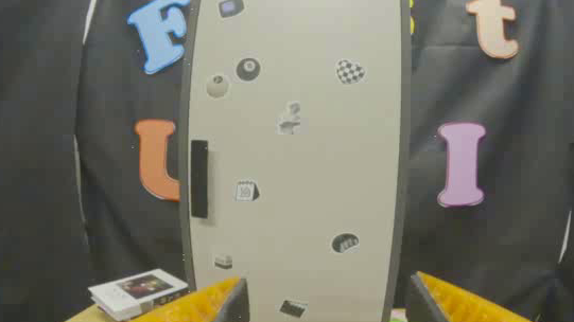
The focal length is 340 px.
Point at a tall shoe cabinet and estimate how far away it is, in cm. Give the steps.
Pixel: (298, 164)
Endpoints: (178, 159), (404, 167)
Size in pixels = √((404 - 178)² + (167 - 159)²) = 226 px
Physical size ≈ 38.2 cm
Distance = focal length × physical size / size in pixels = 340 × 38.2 / 226 = 57.5 cm
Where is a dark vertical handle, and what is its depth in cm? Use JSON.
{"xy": [201, 177], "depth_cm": 55.8}
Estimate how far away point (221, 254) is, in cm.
55.6
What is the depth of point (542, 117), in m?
1.029
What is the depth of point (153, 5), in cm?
113.2
